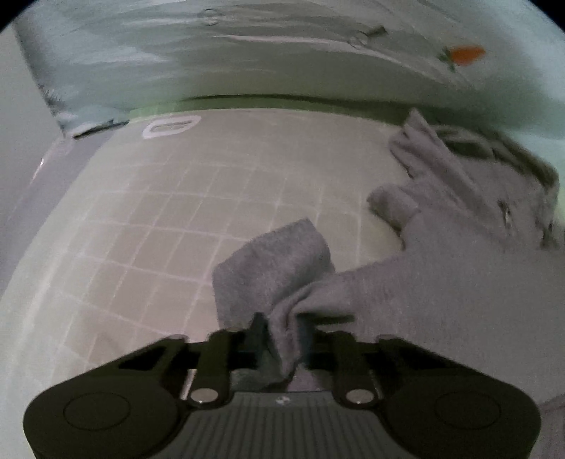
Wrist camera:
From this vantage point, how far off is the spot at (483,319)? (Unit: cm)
Around 14.7 cm.
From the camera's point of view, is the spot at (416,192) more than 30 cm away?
Nope.
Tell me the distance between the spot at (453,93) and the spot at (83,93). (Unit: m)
Around 0.602 m.
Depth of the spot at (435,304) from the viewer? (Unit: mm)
Around 155 mm.
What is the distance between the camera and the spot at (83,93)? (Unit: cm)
Around 31.2 cm.
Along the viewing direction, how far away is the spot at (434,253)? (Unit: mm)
Around 178 mm.
